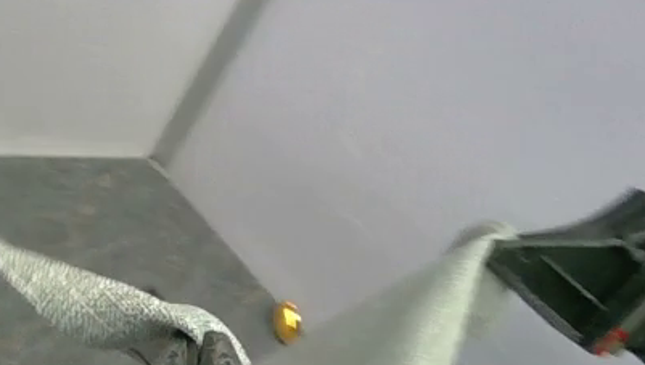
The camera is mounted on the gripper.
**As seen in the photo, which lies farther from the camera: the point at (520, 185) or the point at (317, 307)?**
the point at (317, 307)

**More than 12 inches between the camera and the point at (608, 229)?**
yes

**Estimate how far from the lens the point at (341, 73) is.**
40.5 inches

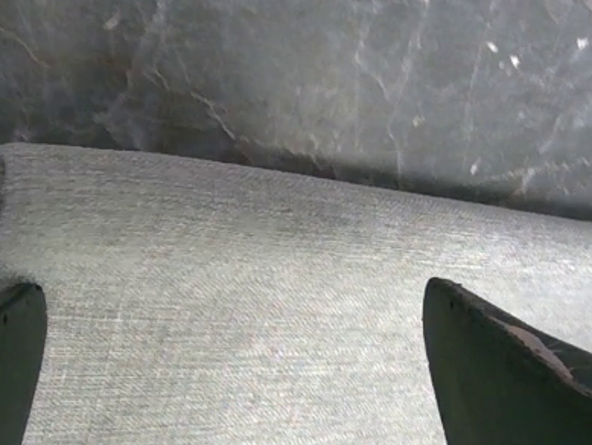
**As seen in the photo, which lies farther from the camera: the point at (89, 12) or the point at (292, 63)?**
the point at (292, 63)

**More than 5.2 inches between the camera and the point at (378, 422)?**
yes

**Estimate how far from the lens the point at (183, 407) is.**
7.2 inches

